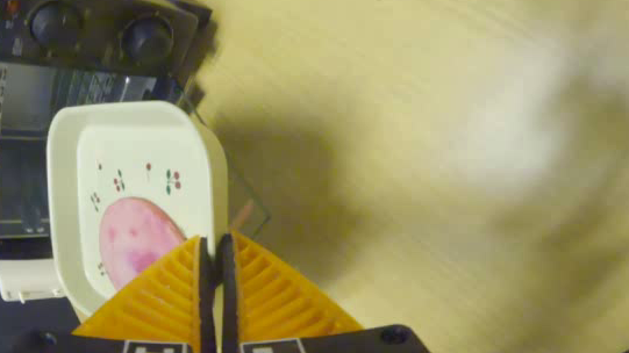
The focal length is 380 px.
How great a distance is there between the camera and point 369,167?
0.229 metres

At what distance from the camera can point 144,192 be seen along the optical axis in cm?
17.8

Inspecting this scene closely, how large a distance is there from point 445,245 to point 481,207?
3.2 cm

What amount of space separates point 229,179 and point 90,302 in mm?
159

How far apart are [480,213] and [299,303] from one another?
12.7 cm

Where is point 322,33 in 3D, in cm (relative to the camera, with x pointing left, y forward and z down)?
(-0.9, 23.2, -10.6)

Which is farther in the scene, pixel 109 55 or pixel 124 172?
pixel 109 55

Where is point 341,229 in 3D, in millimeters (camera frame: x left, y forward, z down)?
(-19, 247, 40)

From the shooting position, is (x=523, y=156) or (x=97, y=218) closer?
(x=523, y=156)

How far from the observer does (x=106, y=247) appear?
19.4cm

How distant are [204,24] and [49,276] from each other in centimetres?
63.4

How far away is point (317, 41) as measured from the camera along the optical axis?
0.235 meters

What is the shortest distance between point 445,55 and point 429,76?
0.053 ft

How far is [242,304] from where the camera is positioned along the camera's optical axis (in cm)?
10.5

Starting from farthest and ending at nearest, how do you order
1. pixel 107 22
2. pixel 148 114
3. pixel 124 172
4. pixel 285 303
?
1. pixel 107 22
2. pixel 124 172
3. pixel 148 114
4. pixel 285 303

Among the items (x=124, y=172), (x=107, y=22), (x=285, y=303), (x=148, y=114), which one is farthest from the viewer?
(x=107, y=22)

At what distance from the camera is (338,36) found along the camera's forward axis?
225mm

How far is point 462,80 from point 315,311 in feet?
0.490

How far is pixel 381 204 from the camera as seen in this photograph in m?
0.227

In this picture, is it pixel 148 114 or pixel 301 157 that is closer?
pixel 148 114

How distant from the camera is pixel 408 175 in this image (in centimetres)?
21.4

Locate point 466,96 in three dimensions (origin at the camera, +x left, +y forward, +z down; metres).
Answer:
(-0.084, 0.185, -0.042)

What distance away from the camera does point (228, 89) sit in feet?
0.962
